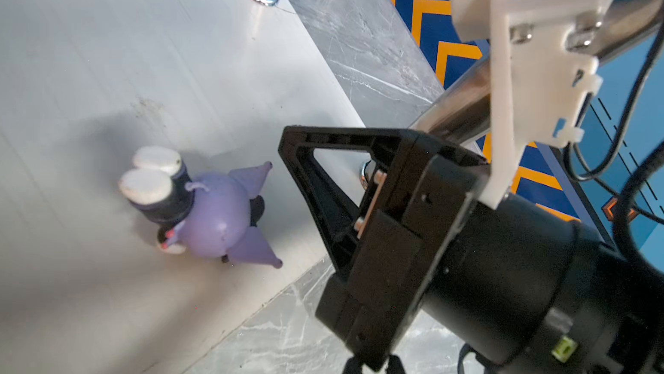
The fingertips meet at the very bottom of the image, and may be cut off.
**Question:** fingertips to the purple figurine, forward component along the gripper's pointing direction only, in millimetres? Answer in a sentence.
**Answer:** The forward offset of the purple figurine from the gripper's fingertips along the approach axis is 41 mm.

**Question:** Sideways and up-down adjustment to point the claw at the purple figurine, in millimetres? Answer in a sentence.
**Answer:** The sideways and vertical offset from the gripper's axis to the purple figurine is 67 mm to the left and 34 mm up.

